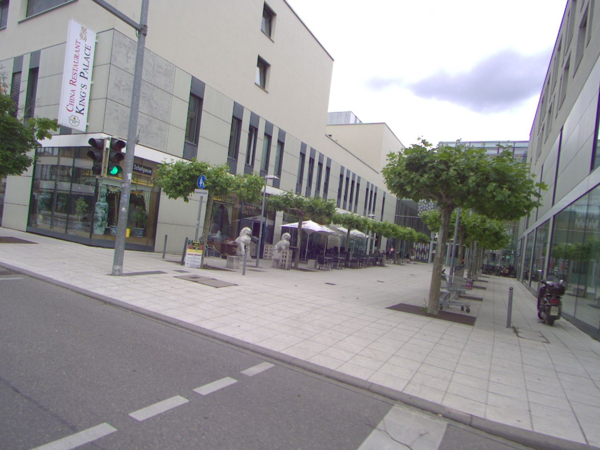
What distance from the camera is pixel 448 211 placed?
9711mm

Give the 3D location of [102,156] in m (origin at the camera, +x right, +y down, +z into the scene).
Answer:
(-4.40, -1.47, 8.11)

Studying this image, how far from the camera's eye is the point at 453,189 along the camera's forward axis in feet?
28.3

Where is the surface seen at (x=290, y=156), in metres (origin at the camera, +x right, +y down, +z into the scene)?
(-0.71, -4.51, 25.48)

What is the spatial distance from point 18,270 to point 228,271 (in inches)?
251

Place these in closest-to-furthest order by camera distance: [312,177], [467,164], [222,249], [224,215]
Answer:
1. [467,164]
2. [222,249]
3. [224,215]
4. [312,177]

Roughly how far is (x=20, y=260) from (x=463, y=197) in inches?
431

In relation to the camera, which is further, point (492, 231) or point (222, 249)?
point (222, 249)

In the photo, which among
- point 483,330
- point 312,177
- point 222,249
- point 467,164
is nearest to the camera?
point 483,330

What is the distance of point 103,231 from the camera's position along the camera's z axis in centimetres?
1388

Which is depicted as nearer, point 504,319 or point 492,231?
point 504,319

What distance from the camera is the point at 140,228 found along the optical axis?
15560 millimetres

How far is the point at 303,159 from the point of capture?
27563 mm

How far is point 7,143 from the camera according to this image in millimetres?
11753

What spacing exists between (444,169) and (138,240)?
12444 mm

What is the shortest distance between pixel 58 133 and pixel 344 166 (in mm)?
24079

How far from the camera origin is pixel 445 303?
10715 mm

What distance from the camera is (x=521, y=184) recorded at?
8.27m

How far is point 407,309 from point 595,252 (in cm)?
1672

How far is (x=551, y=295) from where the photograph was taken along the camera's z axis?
10.2 m

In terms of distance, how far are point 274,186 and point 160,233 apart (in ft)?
31.3

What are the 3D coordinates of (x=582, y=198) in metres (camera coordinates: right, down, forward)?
(9.20, -0.80, 12.45)
